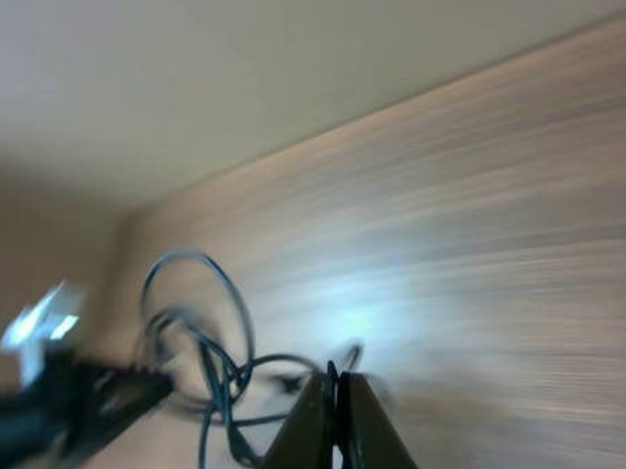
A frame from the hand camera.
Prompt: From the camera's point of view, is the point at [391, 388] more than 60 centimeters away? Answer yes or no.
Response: no

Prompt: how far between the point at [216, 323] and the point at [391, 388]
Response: Roughly 33.1 centimeters in a straight line.

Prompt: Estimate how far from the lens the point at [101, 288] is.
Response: Looks like 103.3 centimeters.

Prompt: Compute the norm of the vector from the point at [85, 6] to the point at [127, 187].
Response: Straight line: 48.9 centimeters.

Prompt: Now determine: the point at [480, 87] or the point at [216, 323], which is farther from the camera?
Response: Farther: the point at [216, 323]

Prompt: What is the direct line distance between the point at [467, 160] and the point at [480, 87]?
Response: Straight line: 9.4 centimeters.

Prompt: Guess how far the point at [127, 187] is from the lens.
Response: Around 95.0 centimeters.

